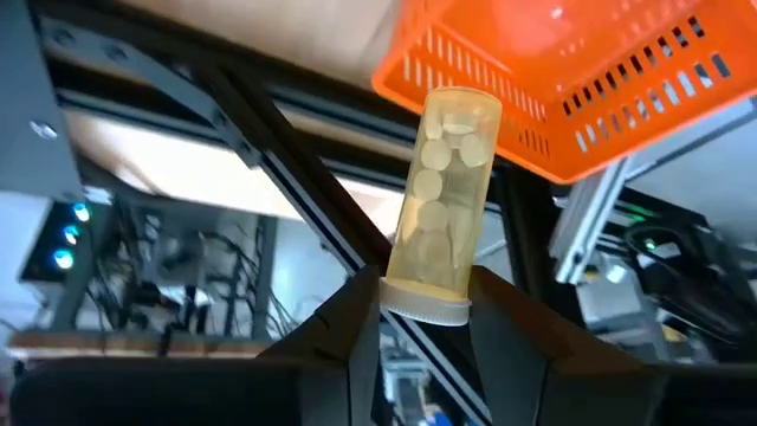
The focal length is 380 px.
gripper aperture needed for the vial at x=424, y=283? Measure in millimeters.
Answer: ~23 mm.
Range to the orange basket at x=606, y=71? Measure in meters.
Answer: ~0.226 m.
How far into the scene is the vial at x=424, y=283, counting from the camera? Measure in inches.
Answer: ~4.0 in.
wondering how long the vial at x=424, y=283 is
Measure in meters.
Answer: ~0.068 m.
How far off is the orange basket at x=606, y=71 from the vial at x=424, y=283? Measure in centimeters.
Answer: ~20.4 cm.
